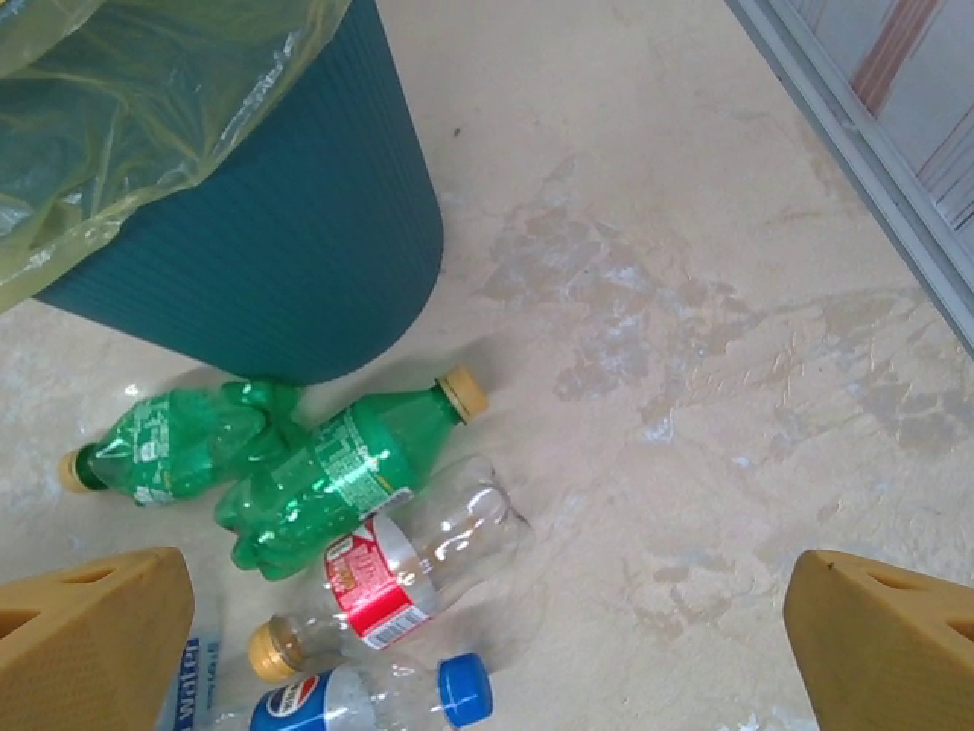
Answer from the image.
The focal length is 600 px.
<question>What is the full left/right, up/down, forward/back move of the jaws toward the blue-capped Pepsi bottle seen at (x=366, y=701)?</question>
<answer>left 6.0 centimeters, then down 20.8 centimeters, then forward 11.7 centimeters</answer>
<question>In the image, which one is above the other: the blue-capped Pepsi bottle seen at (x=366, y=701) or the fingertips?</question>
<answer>the fingertips</answer>
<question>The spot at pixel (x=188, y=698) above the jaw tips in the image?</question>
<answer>no</answer>
